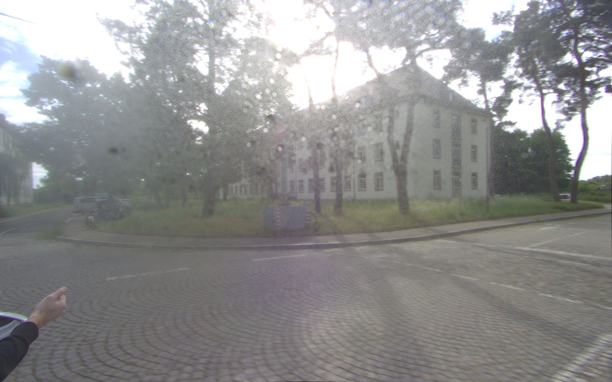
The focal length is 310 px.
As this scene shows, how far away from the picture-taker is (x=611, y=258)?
739cm

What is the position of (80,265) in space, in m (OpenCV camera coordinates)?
(-5.33, 1.55, 7.37)

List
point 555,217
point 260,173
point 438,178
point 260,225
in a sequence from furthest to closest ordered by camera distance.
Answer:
point 438,178 → point 555,217 → point 260,173 → point 260,225

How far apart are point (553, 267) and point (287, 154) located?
8.86 metres

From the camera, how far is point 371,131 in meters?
39.9

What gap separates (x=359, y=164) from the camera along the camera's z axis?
41789 mm

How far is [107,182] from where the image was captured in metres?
26.6

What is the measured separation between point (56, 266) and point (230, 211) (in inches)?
496

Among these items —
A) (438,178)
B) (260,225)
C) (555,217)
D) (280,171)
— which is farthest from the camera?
(280,171)

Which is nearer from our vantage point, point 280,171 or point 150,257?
point 150,257

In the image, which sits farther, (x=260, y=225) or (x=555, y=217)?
(x=555, y=217)

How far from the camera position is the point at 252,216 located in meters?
18.8

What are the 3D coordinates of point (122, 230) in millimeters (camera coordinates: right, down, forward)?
(-7869, 1411, 13389)

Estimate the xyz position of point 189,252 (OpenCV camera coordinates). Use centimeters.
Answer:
(-351, 160, 938)

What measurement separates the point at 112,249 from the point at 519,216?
2123 centimetres

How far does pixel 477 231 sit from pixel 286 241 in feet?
27.3

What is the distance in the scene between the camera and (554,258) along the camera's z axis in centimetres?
742

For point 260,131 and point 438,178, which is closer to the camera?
point 260,131

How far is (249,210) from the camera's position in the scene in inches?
785

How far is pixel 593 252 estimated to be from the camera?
27.0 ft

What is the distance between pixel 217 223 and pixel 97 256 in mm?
6889

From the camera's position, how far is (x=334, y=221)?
14.7 metres

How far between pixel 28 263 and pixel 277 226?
7.10 meters
